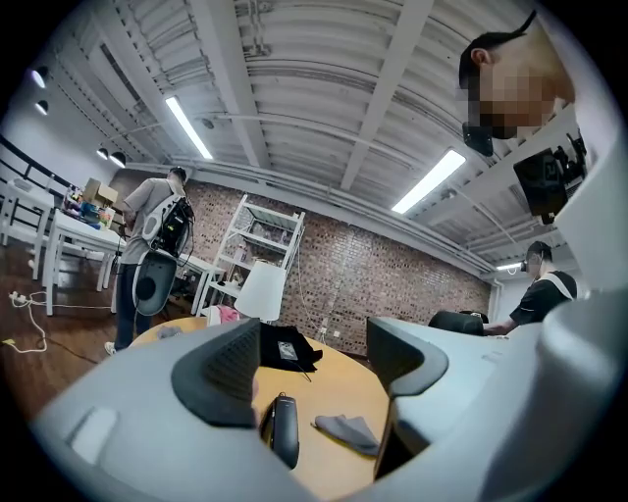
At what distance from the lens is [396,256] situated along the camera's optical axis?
8.606 ft

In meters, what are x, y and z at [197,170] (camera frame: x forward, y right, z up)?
(2.818, -2.728, 1.957)

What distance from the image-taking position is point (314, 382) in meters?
0.451

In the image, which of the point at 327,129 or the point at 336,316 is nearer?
the point at 327,129

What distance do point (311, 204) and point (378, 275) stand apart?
71.18 inches

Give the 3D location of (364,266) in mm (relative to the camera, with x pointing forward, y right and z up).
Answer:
(2560, 982, -287)

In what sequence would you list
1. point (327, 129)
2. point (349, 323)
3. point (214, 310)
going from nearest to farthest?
1. point (214, 310)
2. point (327, 129)
3. point (349, 323)

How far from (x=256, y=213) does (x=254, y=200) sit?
0.620 meters

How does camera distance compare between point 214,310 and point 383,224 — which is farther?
point 383,224

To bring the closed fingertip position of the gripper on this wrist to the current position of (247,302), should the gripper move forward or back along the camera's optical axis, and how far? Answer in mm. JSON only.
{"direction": "forward", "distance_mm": 312}

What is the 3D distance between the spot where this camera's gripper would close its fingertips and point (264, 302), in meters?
0.373

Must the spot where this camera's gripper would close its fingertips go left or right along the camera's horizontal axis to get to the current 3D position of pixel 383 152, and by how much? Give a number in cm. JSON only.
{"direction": "right", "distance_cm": 93.2}

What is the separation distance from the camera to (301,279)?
2.466 m

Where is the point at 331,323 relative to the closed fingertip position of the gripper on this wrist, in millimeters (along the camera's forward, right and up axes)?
(2225, 350, -1181)

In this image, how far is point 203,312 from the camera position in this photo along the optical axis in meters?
1.745

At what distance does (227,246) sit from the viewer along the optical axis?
2.527 metres

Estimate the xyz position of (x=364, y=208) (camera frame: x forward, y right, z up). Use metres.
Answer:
(2.326, 0.908, 0.701)

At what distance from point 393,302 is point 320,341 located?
151.3 cm

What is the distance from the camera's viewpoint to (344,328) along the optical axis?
7.613 feet

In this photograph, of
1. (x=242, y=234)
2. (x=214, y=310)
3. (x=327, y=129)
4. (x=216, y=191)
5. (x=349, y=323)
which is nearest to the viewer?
(x=214, y=310)

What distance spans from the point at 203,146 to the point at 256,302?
259.2 cm

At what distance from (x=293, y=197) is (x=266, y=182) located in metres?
0.649

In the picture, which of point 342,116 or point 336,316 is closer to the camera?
point 342,116

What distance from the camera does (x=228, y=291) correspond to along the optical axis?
180.6 centimetres

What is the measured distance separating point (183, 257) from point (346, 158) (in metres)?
2.996

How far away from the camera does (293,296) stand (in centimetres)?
240.1

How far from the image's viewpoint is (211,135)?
2072 mm
